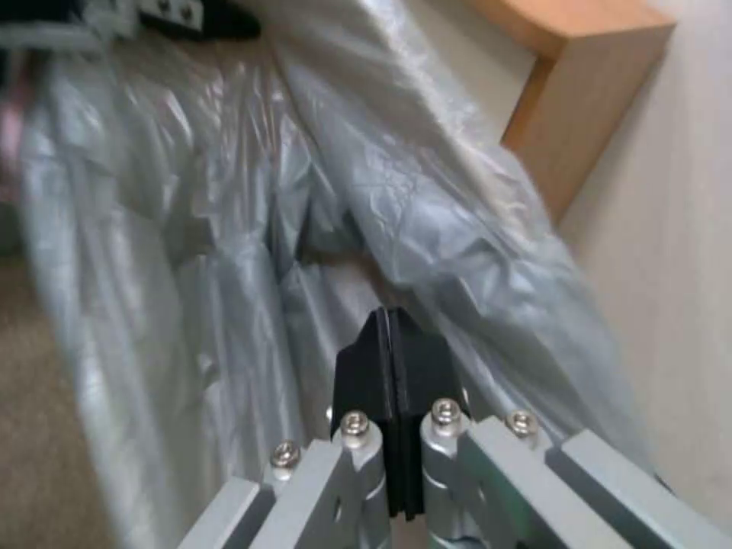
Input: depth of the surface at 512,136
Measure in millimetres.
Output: 289
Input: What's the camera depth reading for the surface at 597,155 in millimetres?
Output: 523
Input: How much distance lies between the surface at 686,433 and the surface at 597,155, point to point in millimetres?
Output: 337
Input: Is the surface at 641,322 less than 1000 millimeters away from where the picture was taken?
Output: yes
